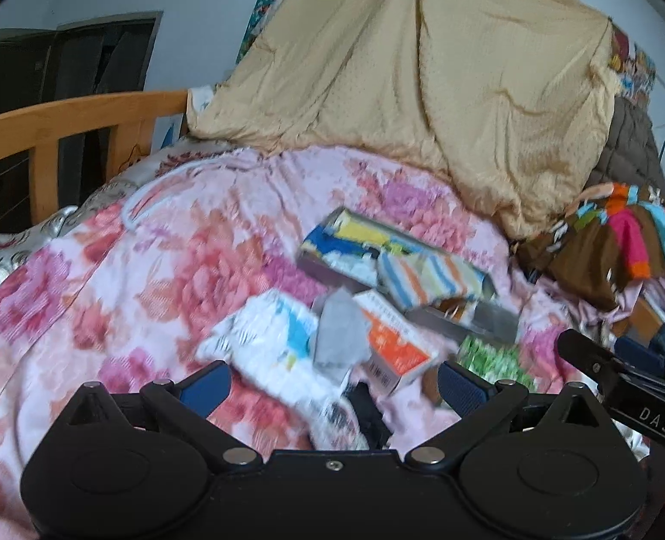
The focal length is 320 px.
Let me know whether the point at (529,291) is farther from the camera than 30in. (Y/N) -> N
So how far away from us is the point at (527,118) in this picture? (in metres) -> 0.831m
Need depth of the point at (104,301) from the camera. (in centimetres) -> 22.0cm
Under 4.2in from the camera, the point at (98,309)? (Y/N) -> N
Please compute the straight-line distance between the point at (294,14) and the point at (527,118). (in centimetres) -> 88.0cm
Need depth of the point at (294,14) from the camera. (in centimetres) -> 87.6cm
